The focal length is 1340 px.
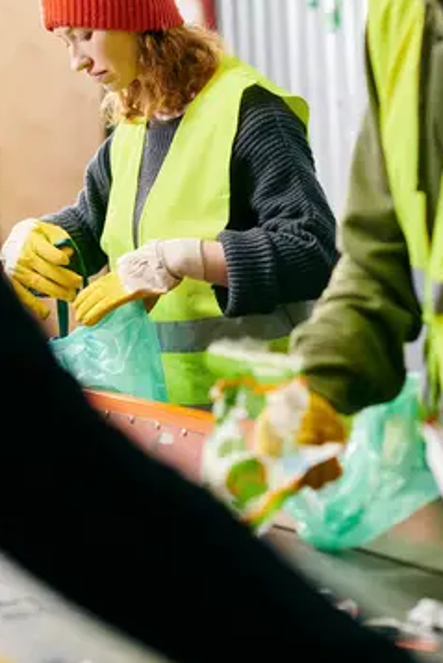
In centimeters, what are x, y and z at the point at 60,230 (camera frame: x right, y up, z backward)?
(-28, 18, -235)

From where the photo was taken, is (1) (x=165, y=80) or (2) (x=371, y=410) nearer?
(2) (x=371, y=410)

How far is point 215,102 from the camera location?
6.95ft

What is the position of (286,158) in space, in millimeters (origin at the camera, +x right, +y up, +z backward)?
(99, 264, -2029)

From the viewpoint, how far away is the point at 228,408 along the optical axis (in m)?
1.51

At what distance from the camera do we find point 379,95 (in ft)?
5.02

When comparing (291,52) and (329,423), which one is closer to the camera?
(329,423)

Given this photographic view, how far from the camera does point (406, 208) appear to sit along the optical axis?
149 centimetres

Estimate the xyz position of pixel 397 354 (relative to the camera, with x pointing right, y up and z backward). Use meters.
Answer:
(0.20, -0.03, -1.55)

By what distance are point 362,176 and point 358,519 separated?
15.7 inches

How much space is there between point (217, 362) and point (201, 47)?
0.63 metres

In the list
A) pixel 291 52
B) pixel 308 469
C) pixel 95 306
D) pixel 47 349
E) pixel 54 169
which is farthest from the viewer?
pixel 54 169

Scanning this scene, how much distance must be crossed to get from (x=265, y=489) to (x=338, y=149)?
1609 mm

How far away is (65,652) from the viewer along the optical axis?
134cm

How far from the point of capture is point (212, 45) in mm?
2206

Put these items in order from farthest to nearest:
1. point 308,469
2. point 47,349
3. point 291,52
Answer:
point 291,52 > point 308,469 > point 47,349

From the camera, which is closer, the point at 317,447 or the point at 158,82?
the point at 317,447

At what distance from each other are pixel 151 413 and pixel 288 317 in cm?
25

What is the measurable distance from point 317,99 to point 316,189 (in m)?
1.75

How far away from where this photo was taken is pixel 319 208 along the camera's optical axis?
1993 mm

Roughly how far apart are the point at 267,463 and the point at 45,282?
39.9 inches

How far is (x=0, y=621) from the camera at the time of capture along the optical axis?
144 cm

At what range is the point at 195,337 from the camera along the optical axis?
2.15 metres
